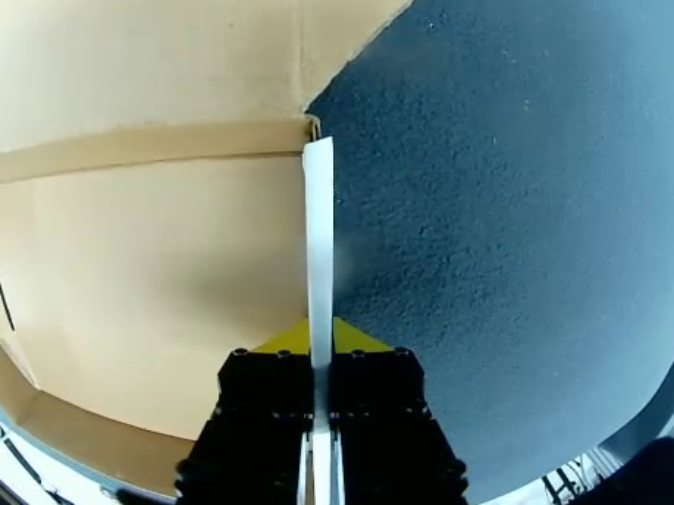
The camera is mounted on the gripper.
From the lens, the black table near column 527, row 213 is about 11 centimetres away.
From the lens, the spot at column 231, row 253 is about 10 centimetres away.
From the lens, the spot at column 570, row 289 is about 12 centimetres away.
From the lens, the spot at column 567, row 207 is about 11 centimetres away.
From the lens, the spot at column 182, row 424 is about 12 centimetres away.
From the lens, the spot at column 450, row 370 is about 13 centimetres away.
